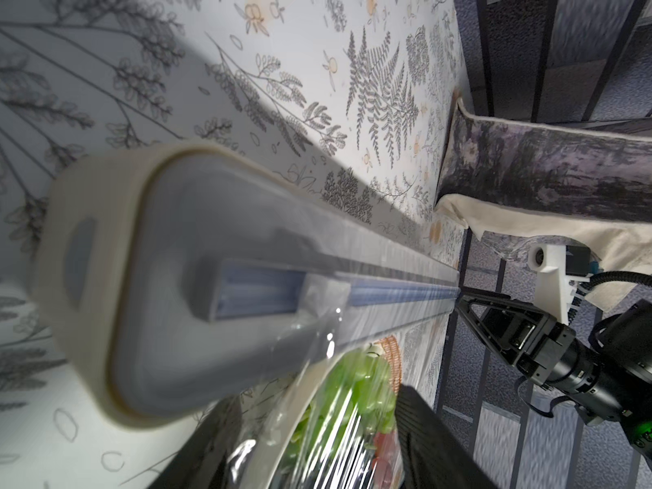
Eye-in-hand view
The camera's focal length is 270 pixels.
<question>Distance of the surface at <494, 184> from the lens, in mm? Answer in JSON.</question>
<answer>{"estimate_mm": 431}</answer>
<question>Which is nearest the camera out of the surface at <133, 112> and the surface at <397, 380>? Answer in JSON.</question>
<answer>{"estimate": "surface at <133, 112>"}</answer>
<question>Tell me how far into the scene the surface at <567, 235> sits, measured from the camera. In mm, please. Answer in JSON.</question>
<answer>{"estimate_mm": 416}</answer>
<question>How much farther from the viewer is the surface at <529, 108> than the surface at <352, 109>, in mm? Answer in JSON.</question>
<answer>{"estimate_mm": 422}</answer>
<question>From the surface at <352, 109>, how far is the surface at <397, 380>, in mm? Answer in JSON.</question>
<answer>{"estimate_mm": 223}</answer>
